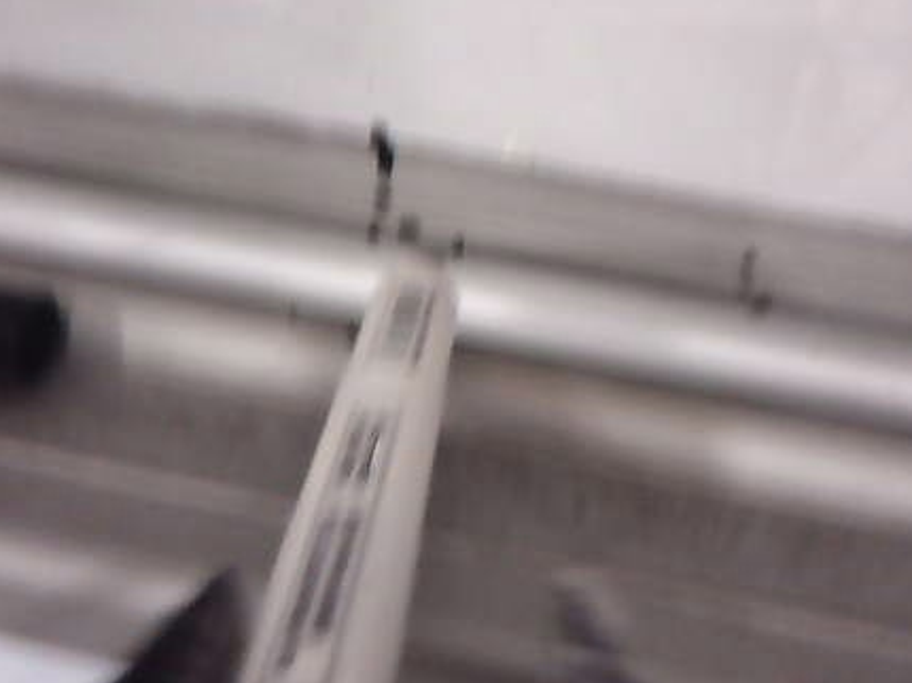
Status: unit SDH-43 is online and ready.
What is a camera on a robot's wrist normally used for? Seeing what the gripper is handling
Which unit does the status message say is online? SDH-43
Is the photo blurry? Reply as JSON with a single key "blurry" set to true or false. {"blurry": true}
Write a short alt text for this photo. A blurry view of a long, pale slotted bar reaching toward a shiny horizontal rail.
